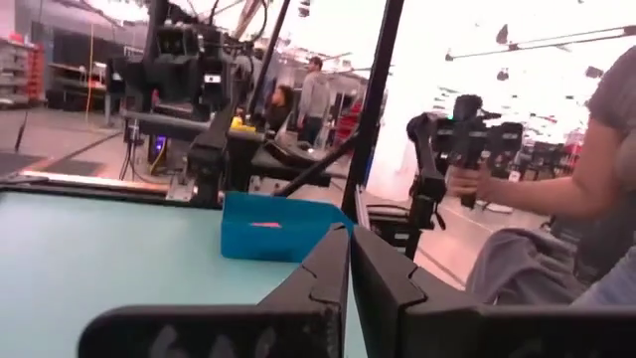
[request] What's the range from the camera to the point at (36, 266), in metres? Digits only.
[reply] 0.428
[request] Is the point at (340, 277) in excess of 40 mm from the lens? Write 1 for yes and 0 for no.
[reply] 1
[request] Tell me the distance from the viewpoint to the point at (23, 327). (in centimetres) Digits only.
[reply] 33.7
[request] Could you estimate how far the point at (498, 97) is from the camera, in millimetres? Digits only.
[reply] 3665
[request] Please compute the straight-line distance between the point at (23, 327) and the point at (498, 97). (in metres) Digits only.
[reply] 4.225
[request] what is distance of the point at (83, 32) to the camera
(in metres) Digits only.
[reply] 3.368
